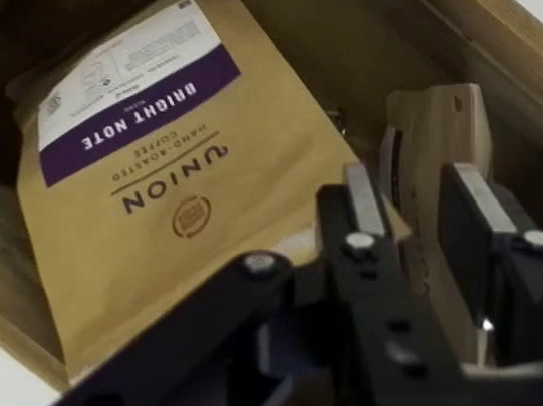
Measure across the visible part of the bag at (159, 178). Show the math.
Physical size ≈ 13.0 cm
Endpoints: (37, 266), (298, 79)
Apparent size = √((298 − 37)² + (266 − 79)²) = 321 px
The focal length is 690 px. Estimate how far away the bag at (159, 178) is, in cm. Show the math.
Depth = focal length × physical size ÷ apparent size = 690 × 13.0 ÷ 321 = 27.9 cm
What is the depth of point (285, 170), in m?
0.262
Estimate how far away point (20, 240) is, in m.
0.320
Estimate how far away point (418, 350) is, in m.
0.090
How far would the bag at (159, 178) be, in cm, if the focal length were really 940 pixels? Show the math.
Depth = focal length × physical size ÷ apparent size = 940 × 13.0 ÷ 321 = 38.1 cm
